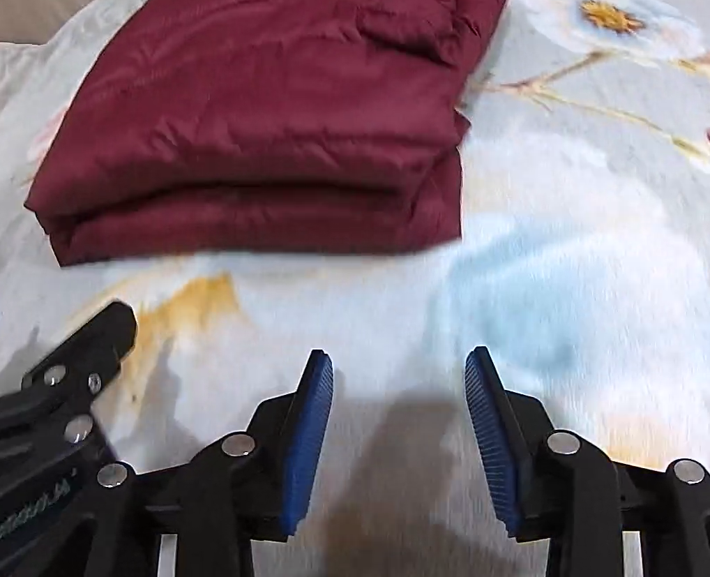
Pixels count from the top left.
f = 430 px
- d(the surface at (252, 171), the surface at (301, 40)): 0.056 m
- direct distance the surface at (390, 387)–the surface at (658, 190): 0.155 m
- closer one (the surface at (667, 351), the surface at (658, 190)): the surface at (667, 351)
- the surface at (674, 314) observed depth: 0.127 m
- measured depth of the surface at (269, 202): 0.165 m
- measured depth of the surface at (390, 387): 0.139 m
